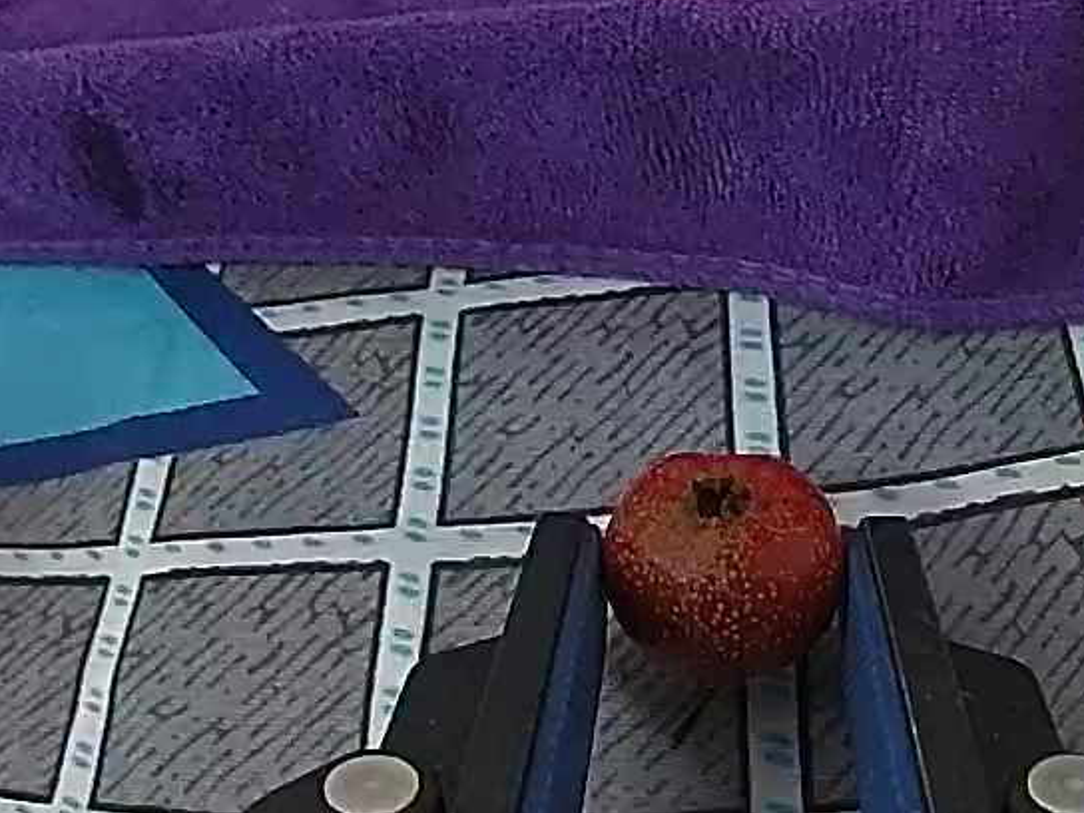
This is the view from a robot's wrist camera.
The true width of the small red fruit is 2 cm.
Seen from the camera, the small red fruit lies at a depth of 11 cm.
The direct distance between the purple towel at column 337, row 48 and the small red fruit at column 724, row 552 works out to 9 cm.
